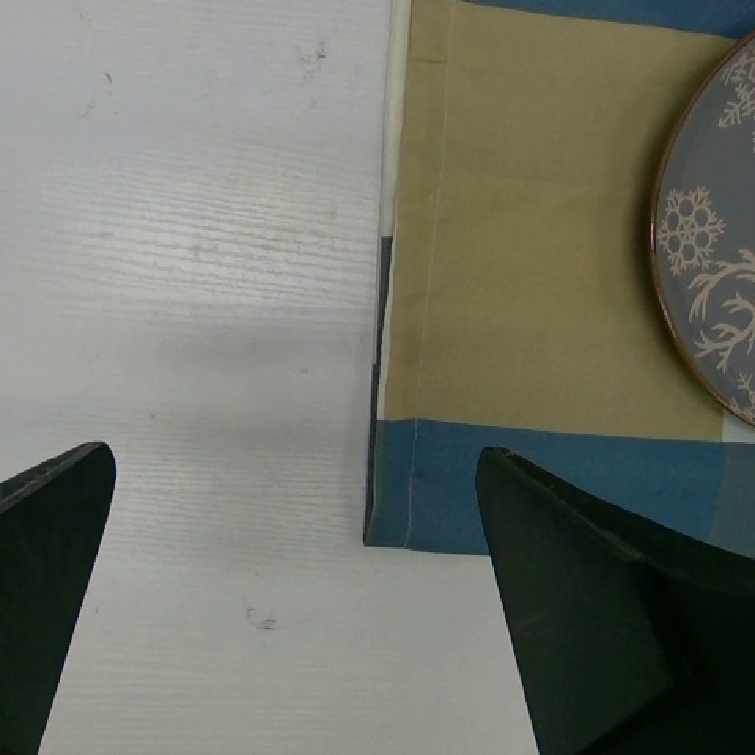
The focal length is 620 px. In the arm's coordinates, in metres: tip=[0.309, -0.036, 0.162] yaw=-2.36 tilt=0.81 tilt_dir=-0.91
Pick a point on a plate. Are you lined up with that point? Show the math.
Plate: pixel (738, 228)
Where the gripper would land, going straight down: (268, 396)
Gap right in the picture ≈ 0.228 m
Gap up in the picture ≈ 0.082 m
Picture right, in the arm's axes = (cos(yaw), sin(yaw)) = (cos(-2.36), sin(-2.36)) = (-0.710, -0.704)
Picture up, in the arm's axes = (-sin(yaw), cos(yaw)) = (0.704, -0.710)
Move = gap right × picture right + gap up × picture up = 0.228 × (-0.710, -0.704) + 0.082 × (0.704, -0.710) = (-0.104, -0.219) m
Goal = tip + move = (0.309, -0.036) + (-0.104, -0.219) = (0.205, -0.255) m
Length of the move = √((-0.104)² + (-0.219)²) = 0.242 m
Lined up (within 0.02 m)? 0.242 ≥ 0.02, so no
